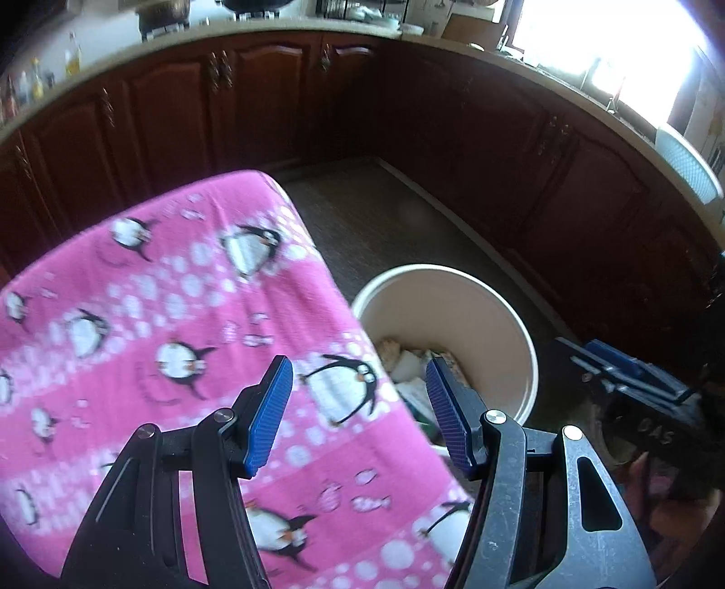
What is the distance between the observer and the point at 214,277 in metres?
0.225

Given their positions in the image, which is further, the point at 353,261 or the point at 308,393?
the point at 353,261

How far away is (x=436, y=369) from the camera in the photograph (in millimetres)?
106

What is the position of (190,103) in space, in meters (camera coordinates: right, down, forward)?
(-0.599, -0.684, 0.684)

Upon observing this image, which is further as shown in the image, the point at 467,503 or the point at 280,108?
the point at 280,108

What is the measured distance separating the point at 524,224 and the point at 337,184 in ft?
2.904

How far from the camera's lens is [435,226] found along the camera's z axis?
122.1 cm

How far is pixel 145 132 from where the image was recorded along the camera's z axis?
64.4 centimetres

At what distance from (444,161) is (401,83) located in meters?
0.448

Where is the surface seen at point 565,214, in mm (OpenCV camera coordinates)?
(721, -285, 746)

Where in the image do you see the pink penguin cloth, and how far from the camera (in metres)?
(158, 339), 0.192 metres

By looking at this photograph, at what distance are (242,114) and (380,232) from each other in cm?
75.8

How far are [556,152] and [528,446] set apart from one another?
3.307 feet

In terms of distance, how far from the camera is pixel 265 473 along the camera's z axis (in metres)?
0.151

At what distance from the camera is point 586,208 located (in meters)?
0.667

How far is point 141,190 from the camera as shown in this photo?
79.2 centimetres

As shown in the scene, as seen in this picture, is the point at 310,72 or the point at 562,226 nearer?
the point at 562,226

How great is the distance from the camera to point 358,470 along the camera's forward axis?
0.523 feet
